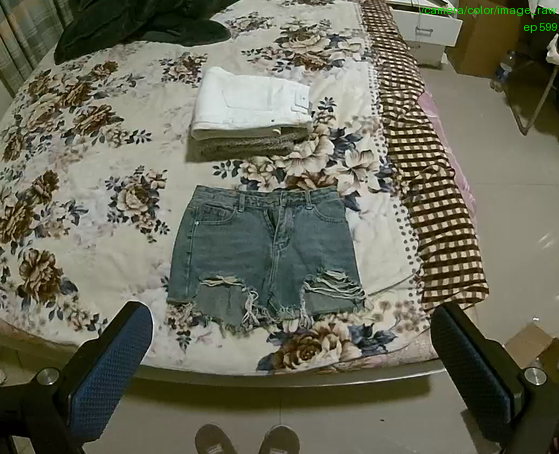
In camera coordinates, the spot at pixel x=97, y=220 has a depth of 0.83 m.
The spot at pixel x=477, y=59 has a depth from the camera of 1.69 m.
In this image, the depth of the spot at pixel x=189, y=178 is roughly 0.88 m.
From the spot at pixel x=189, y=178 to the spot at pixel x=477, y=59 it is 1.99 m.
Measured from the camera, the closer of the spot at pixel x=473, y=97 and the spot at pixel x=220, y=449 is the spot at pixel x=220, y=449.
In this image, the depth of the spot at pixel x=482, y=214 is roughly 1.37 m.
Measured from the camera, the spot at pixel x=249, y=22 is 1.29 m away.
